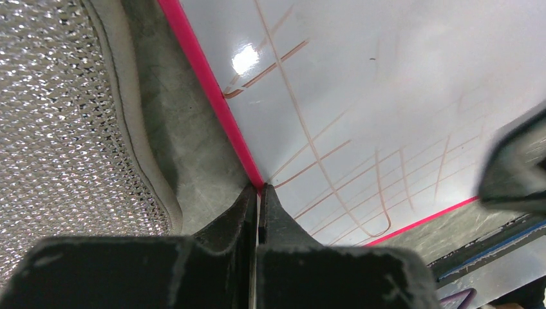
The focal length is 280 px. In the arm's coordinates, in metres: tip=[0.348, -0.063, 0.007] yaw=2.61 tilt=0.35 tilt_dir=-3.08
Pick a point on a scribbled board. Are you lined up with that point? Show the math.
Scribbled board: pixel (374, 87)
Going straight down, the gripper lands at: (259, 185)
Error right in the picture ~ 0.056 m
Error up in the picture ~ 0.051 m
Picture right, in the arm's axes = (cos(yaw), sin(yaw)) = (cos(2.61), sin(2.61)) = (-0.862, 0.507)
Picture up, in the arm's axes = (-sin(yaw), cos(yaw)) = (-0.507, -0.862)
Move = error right * picture right + error up * picture up = 0.056 * (-0.862, 0.507) + 0.051 * (-0.507, -0.862) = (-0.074, -0.016) m
New position = tip + move = (0.348, -0.063) + (-0.074, -0.016) = (0.274, -0.079) m
Length of the move = sqrt((-0.074)**2 + (-0.016)**2) = 0.076 m
Lined up (within 0.02 m)? 0.076 >= 0.02, so no
